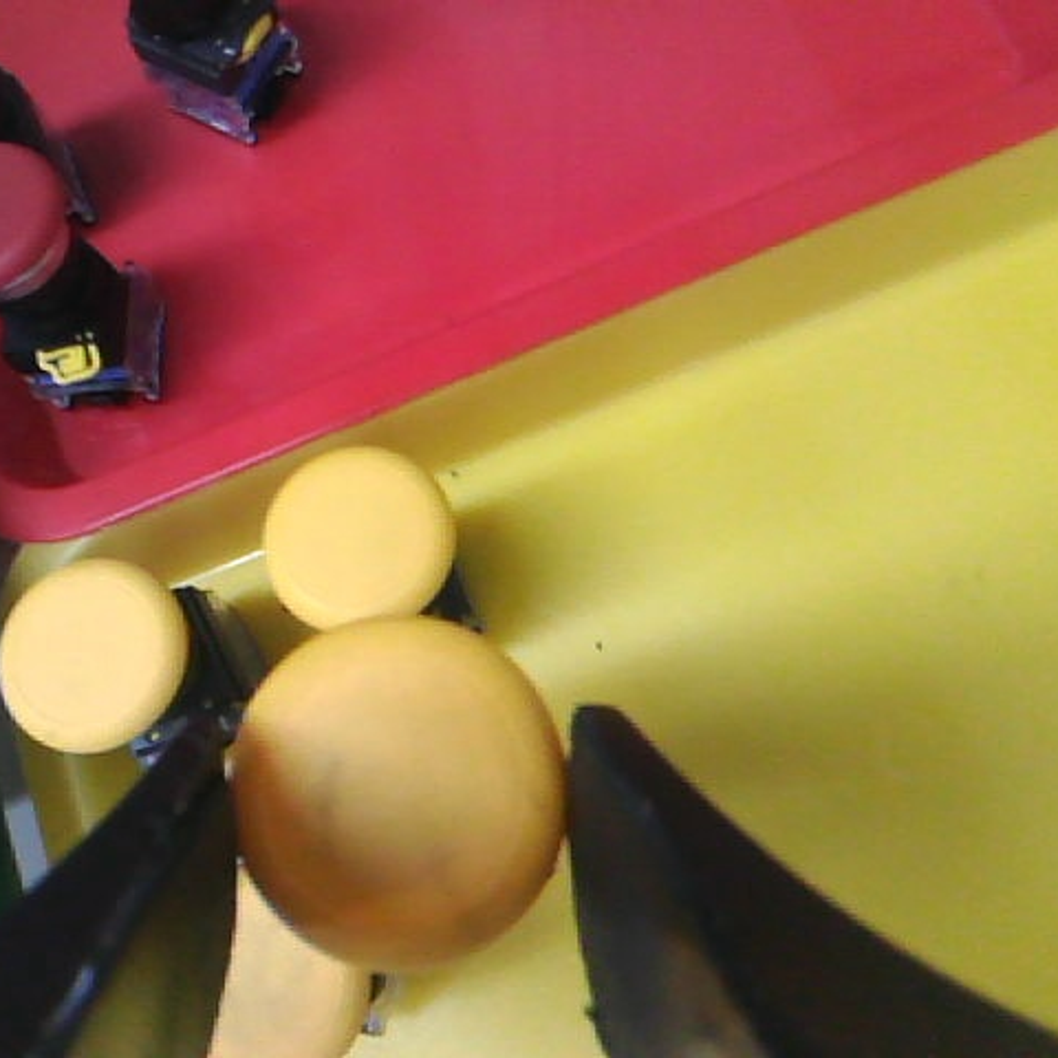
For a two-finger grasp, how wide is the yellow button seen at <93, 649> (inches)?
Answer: 1.5
